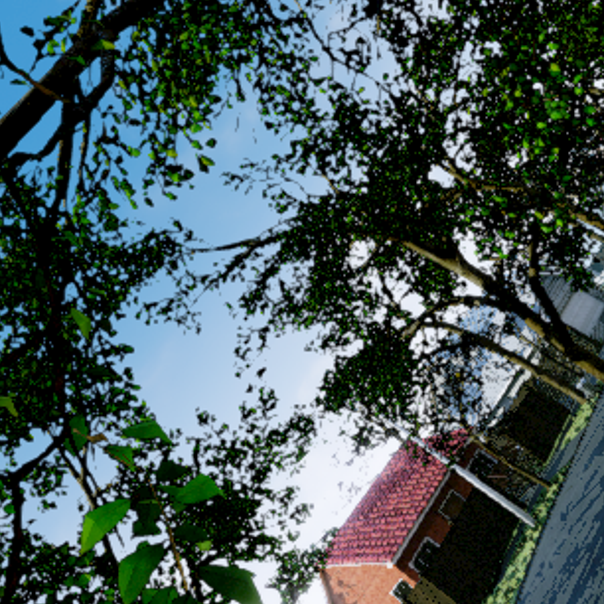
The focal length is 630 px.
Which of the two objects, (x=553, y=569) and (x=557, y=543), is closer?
(x=553, y=569)

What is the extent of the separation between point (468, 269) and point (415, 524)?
20966 millimetres

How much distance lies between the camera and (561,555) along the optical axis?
19353 mm

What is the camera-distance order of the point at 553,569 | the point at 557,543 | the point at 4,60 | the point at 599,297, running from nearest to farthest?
1. the point at 4,60
2. the point at 553,569
3. the point at 557,543
4. the point at 599,297

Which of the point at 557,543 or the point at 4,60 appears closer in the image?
the point at 4,60

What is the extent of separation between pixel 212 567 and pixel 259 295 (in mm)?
14188

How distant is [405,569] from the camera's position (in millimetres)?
32501

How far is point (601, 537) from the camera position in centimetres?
1662

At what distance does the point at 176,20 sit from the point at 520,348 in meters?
41.8

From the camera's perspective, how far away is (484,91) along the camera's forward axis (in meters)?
8.61

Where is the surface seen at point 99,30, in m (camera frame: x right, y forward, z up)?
(-1.64, 5.08, 2.23)

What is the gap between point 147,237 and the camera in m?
17.4

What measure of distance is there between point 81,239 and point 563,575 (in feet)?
56.0

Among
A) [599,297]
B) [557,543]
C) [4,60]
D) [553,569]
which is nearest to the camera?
[4,60]

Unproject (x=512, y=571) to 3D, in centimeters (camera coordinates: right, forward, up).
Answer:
(808, 2445, -1014)

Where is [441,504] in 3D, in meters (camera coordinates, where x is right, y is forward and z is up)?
(7.79, 35.37, -11.00)

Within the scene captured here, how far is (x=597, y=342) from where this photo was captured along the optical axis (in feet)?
126

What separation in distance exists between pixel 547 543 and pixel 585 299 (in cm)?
2693

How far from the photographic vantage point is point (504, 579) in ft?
83.4

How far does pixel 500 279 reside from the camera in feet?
55.5

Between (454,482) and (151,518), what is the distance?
3728 centimetres

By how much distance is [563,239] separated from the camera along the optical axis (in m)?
17.5

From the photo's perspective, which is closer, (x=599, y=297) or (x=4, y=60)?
(x=4, y=60)
